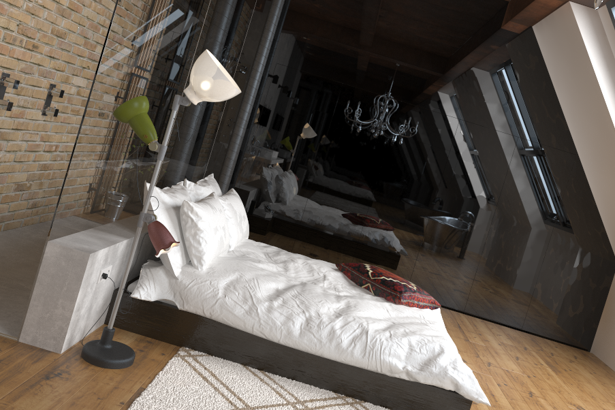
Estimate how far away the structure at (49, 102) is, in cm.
455.3
